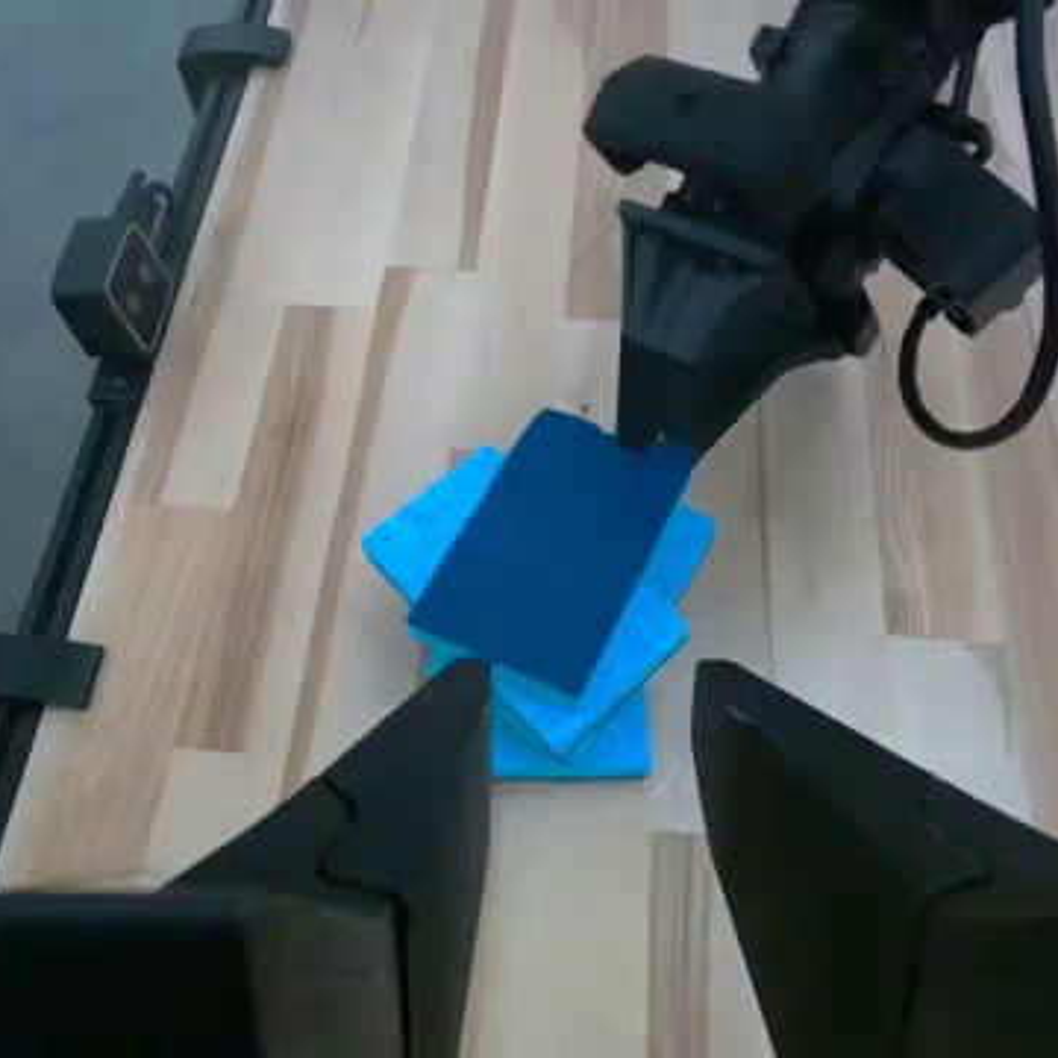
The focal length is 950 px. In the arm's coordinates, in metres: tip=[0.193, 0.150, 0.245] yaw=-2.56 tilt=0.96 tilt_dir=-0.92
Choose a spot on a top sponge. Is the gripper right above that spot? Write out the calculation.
Top sponge: at (545, 562)
Going straight down, the gripper lands at: (600, 1001)
Error right in the image: about -0.013 m
Error up in the image: about 0.128 m
Image right, in the arm's axes = (cos(yaw), sin(yaw)) = (cos(-2.56), sin(-2.56)) = (-0.836, -0.549)
Image up, in the arm's axes = (-sin(yaw), cos(yaw)) = (0.549, -0.836)
Move = error right * image right + error up * image up = -0.013 * (-0.836, -0.549) + 0.128 * (0.549, -0.836) = (0.081, -0.100) m
New position = tip + move = (0.193, 0.150) + (0.081, -0.100) = (0.274, 0.050) m
Length of the move = sqrt(0.081^2 + (-0.100)^2) = 0.129 m
Lined up (within 0.02 m)? 0.129 >= 0.02, so no
